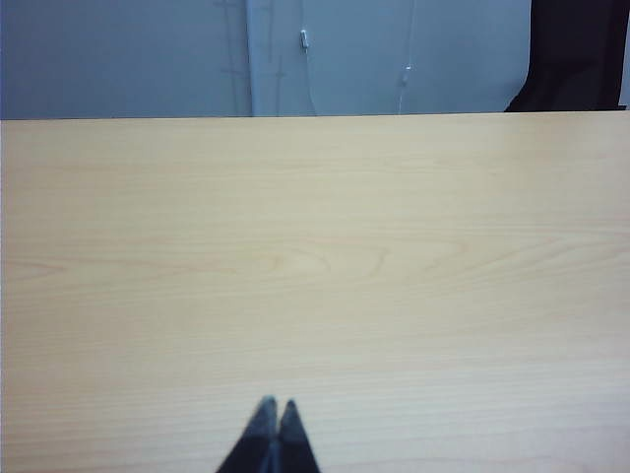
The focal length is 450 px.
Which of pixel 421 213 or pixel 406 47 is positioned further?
pixel 406 47

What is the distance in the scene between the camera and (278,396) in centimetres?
26.7

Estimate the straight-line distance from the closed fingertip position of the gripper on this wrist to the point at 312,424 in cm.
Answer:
17.1

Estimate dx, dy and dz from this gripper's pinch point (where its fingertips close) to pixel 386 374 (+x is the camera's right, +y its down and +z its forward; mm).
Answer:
(49, 48, 187)

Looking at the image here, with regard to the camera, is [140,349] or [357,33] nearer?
[140,349]

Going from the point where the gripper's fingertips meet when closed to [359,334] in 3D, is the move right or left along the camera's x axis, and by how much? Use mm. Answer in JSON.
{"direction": "right", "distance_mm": 35}

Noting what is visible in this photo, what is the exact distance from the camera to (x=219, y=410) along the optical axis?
25.9cm

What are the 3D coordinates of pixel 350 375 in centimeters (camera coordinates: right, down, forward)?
(1.7, 8.7, 28.1)

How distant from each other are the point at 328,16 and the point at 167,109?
790 millimetres

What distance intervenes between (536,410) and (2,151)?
658 mm

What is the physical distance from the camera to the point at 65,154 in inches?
22.46

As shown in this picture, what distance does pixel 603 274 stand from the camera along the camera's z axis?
14.76 inches

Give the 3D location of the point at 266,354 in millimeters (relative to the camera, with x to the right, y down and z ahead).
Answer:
(-38, 77, 295)

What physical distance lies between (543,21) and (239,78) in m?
1.180

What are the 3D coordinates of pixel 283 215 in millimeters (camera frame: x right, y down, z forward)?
(-41, -23, 449)

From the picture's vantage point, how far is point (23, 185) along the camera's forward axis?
1.619ft

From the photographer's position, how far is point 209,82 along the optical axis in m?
1.918

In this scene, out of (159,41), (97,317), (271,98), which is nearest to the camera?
(97,317)

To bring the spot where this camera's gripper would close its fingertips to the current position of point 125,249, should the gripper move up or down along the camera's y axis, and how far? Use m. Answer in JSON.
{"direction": "up", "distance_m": 0.027}

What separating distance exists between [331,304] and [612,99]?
1.388 metres

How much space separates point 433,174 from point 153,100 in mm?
1717

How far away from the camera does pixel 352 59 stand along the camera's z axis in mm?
1930

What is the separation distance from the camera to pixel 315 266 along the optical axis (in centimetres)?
37.7

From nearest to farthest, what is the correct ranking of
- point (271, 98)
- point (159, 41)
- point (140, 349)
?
point (140, 349) < point (159, 41) < point (271, 98)

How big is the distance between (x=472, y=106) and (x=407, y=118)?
153.3 centimetres

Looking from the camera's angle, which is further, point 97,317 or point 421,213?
point 421,213

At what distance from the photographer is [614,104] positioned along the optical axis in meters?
1.329
